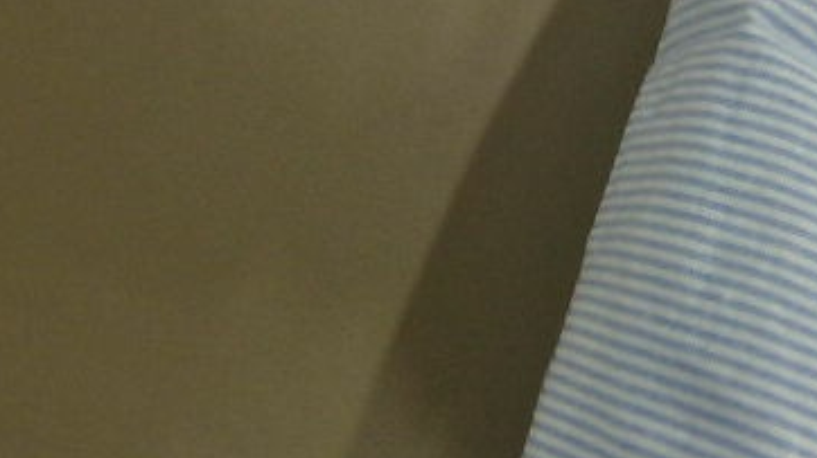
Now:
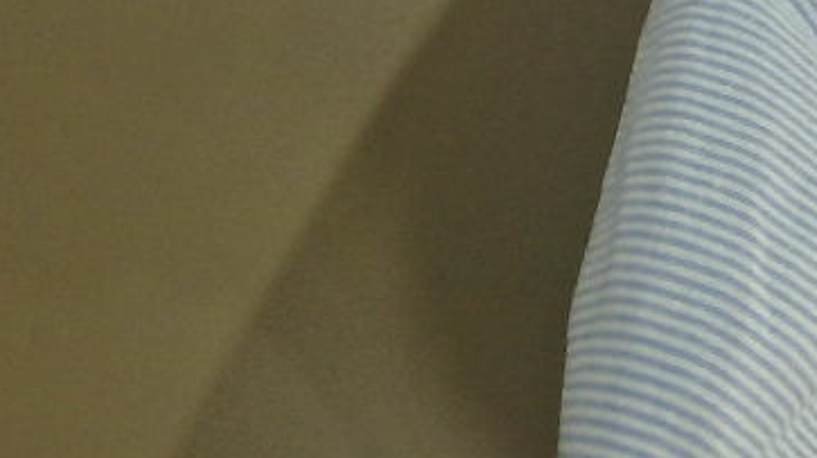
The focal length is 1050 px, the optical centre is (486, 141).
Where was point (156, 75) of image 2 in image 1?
[103, 85]
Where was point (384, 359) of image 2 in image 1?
[389, 428]
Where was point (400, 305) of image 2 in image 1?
[408, 361]
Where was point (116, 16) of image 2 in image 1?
[50, 13]
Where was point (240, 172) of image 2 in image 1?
[209, 203]
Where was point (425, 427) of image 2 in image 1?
out of view
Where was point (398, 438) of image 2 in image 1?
out of view
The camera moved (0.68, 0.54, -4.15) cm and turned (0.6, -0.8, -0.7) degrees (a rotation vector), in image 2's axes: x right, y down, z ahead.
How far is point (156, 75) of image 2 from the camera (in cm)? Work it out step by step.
In image 1: (103, 85)
Lens distortion: small
Corrected for the turn = (103, 85) rotated by (-0.6, 0.8, 0.7) degrees = (120, 92)
Parallax in x = 120 - 156 = -36 px
Pixels from centre = 120 - 486 = -366 px
Depth = (focal length × move right - pixels from centre × move ahead) / parallax = (1050 × 0.68 - (-366) × (-4.15)) / (-36) = (714 - 1518.9) / (-36) = -804.9 / (-36) = 22.4 cm
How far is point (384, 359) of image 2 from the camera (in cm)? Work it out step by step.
In image 1: (389, 428)
Lens distortion: small
Corrected for the turn = (389, 428) rotated by (-0.6, 0.8, 0.7) degrees = (400, 438)
Parallax in y = 438 - 359 = 79 px
Pixels from centre = 438 - 141 = 297 px
Depth = (focal length × move down - pixels from centre × move ahead) / parallax = (1050 × 0.54 - 297 × (-4.15)) / 79 = (567 - (-1232.55)) / 79 = 1799.55 / 79 = 22.8 cm
